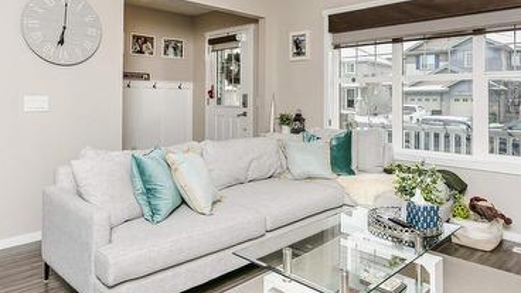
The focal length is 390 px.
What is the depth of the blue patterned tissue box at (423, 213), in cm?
219.5
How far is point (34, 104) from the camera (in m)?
3.178
